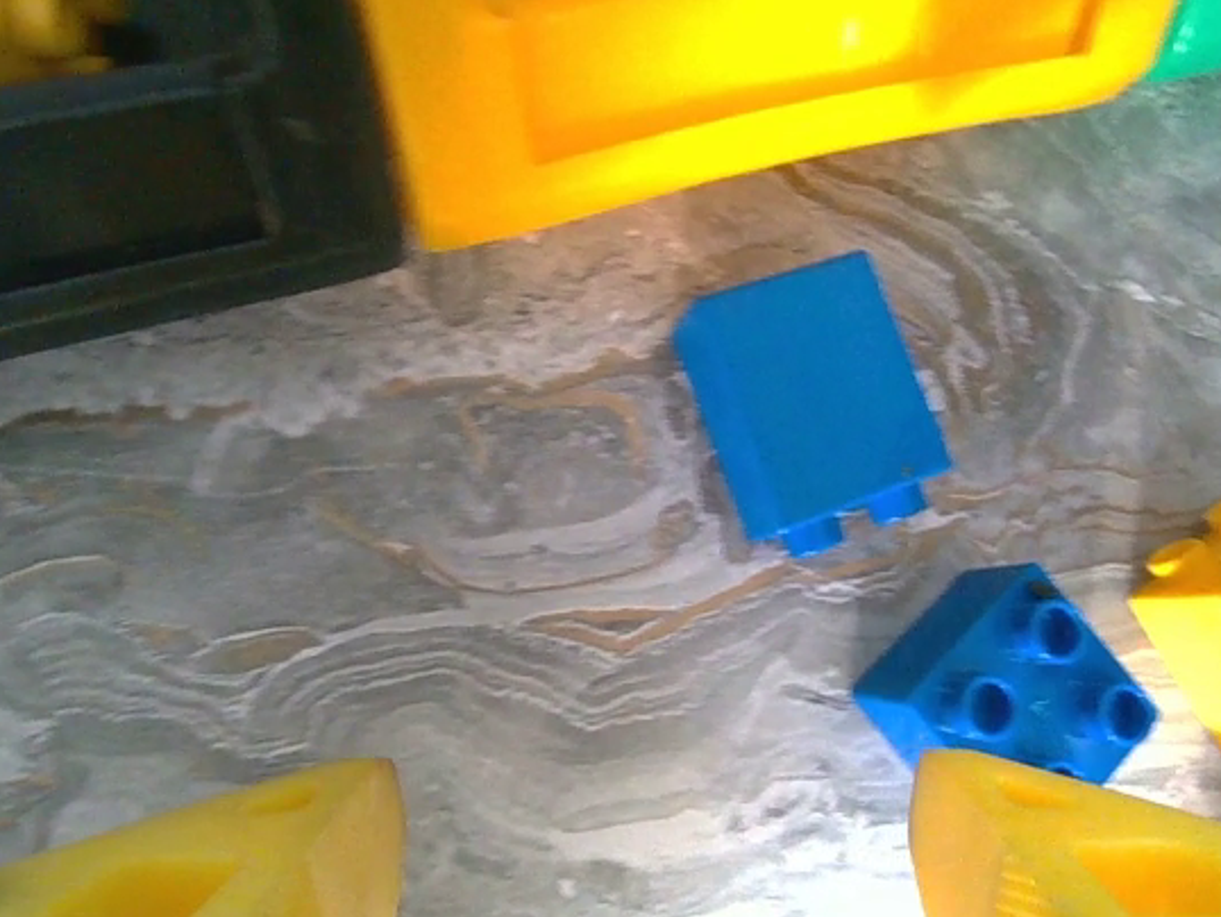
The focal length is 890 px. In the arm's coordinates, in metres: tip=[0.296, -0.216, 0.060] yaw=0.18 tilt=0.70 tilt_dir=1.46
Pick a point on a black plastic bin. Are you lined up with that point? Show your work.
Black plastic bin: at (203, 178)
Going straight down, the gripper lands at: (585, 762)
Offset right in the image ≈ -0.051 m
Offset up in the image ≈ 0.068 m
Image right, in the arm's axes = (cos(yaw), sin(yaw)) = (cos(0.18), sin(0.18)) = (0.984, 0.179)
Image up, in the arm's axes = (-sin(yaw), cos(yaw)) = (-0.179, 0.984)
Move = offset right × image right + offset up × image up = -0.051 × (0.984, 0.179) + 0.068 × (-0.179, 0.984) = (-0.062, 0.058) m
Target = tip + move = (0.296, -0.216) + (-0.062, 0.058) = (0.234, -0.158) m
Distance to move = √((-0.062)² + 0.058²) = 0.085 m
Lined up (within 0.02 m)? 0.085 ≥ 0.02, so no
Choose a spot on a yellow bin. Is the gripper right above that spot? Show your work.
Yellow bin: at (566, 80)
Going straight down, the gripper lands at: (585, 762)
Offset right in the image ≈ -0.010 m
Offset up in the image ≈ 0.082 m
Image right, in the arm's axes = (cos(yaw), sin(yaw)) = (cos(0.18), sin(0.18)) = (0.984, 0.179)
Image up, in the arm's axes = (-sin(yaw), cos(yaw)) = (-0.179, 0.984)
Move = offset right × image right + offset up × image up = -0.010 × (0.984, 0.179) + 0.082 × (-0.179, 0.984) = (-0.025, 0.079) m
Target = tip + move = (0.296, -0.216) + (-0.025, 0.079) = (0.271, -0.137) m
Distance to move = √((-0.025)² + 0.079²) = 0.083 m
Lined up (within 0.02 m)? 0.083 ≥ 0.02, so no
